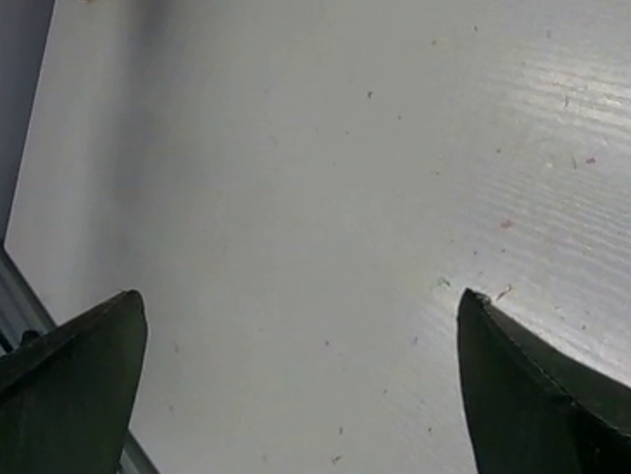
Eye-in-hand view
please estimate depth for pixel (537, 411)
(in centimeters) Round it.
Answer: Somewhere near 9 centimeters.
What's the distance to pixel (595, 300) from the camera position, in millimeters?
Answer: It's 238 millimeters away.
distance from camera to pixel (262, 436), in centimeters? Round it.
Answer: I'd say 38 centimeters.
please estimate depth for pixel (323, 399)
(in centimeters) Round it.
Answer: Around 34 centimeters.
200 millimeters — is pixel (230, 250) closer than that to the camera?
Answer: no
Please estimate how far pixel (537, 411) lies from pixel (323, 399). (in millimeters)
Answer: Estimated: 259 millimeters.
